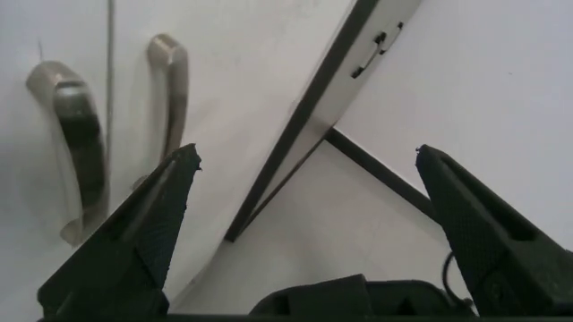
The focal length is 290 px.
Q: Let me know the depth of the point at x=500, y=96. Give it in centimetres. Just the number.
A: 81.3
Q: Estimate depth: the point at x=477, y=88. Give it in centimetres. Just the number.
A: 83.2
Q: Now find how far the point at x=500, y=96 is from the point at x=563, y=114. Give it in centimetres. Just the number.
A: 15.6
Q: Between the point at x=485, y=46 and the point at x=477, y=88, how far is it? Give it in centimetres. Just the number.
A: 11.4
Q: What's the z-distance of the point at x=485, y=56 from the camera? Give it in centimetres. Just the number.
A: 79.2
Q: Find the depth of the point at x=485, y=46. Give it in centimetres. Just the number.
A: 78.3
